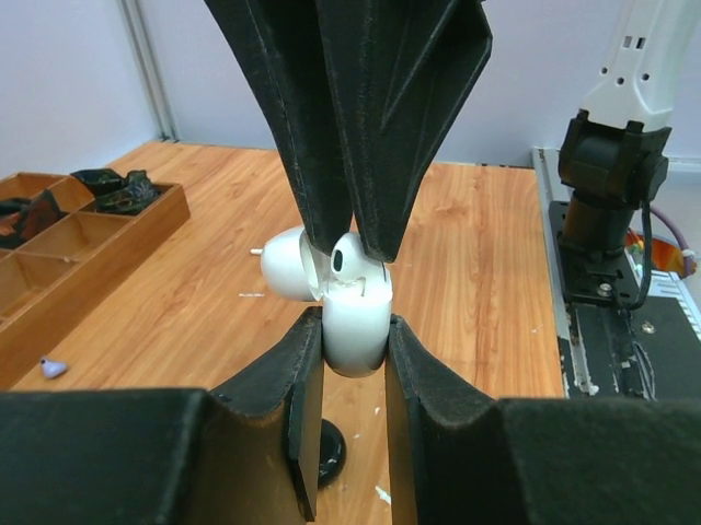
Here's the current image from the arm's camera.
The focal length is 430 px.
Operator: From the camera, how far is pixel <363, 39>? Answer in inches. A rough figure will do. Spell it out.
Robot: Four inches
Operator: In this picture, how far from the camera is pixel <355, 299>? Answer in inches. A rough figure will do. Spell it out.
Robot: Five inches
Operator: Tell me the distance from the viewpoint to pixel <250, 118>. Answer in inches. A rough figure will do. Spell it out.
Robot: Thirty-three inches
